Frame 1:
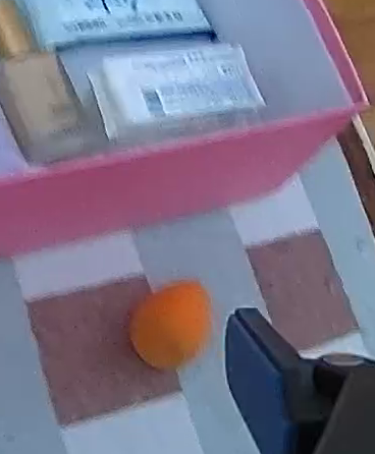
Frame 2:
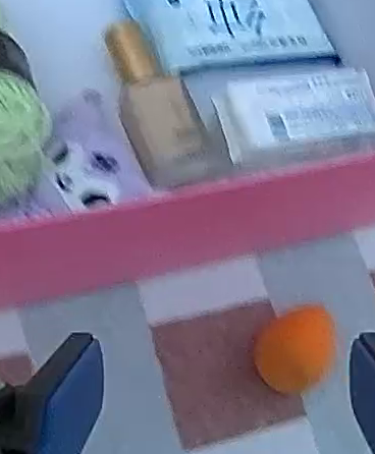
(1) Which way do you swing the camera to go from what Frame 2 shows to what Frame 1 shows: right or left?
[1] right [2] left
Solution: [1] right
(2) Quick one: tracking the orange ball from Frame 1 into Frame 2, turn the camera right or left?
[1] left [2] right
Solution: [2] right
